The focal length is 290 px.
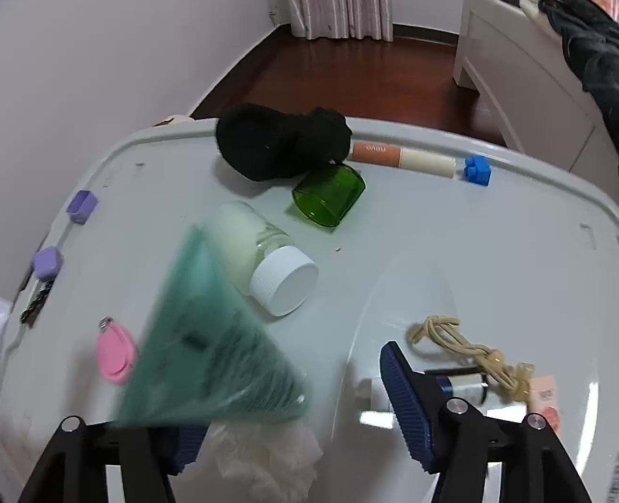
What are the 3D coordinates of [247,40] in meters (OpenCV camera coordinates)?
(-0.290, -1.032, 1.119)

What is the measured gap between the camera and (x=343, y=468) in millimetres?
121

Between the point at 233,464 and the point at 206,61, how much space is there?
117.2 cm

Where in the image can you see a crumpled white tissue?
(273, 466)

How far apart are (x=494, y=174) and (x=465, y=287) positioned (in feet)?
0.399

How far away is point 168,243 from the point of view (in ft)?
0.698

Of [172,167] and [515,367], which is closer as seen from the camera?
[515,367]

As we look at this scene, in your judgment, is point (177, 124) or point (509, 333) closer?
point (509, 333)

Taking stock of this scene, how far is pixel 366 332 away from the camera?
16.1 centimetres

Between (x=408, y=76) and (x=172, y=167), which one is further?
(x=408, y=76)

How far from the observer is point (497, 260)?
17.4 centimetres

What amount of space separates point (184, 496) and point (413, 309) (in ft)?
0.595

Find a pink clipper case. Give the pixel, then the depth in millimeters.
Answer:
(114, 356), 156 millimeters

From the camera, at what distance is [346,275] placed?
0.595ft

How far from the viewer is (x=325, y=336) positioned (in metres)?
0.162

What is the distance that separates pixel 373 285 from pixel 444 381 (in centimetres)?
7.3

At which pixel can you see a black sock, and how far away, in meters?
[283, 143], 0.188 meters

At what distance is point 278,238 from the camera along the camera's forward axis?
15.4 cm

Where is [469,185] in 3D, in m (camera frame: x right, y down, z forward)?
(0.131, -0.056, 0.209)

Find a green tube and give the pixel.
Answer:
(206, 343)

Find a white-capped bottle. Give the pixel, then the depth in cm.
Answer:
(254, 253), 15.7 cm

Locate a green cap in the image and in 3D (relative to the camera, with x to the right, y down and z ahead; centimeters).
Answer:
[328,196], at (1.2, -3.6, 18.9)

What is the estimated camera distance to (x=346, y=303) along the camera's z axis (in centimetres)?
17.1
